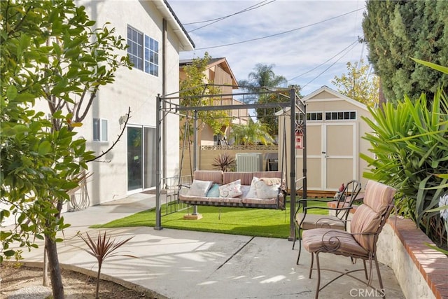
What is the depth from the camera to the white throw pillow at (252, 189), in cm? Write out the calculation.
Edge pixels: (253, 176), (251, 198)
Real size parallel to the image plane ≈ 39.9 cm
Size in pixels = √((253 - 251)² + (198 - 176)²) = 22 px
Focal length ≈ 340 px
Distance from the camera = focal length × real size / size in pixels = 340 × 39.9 / 22 = 616.6 cm
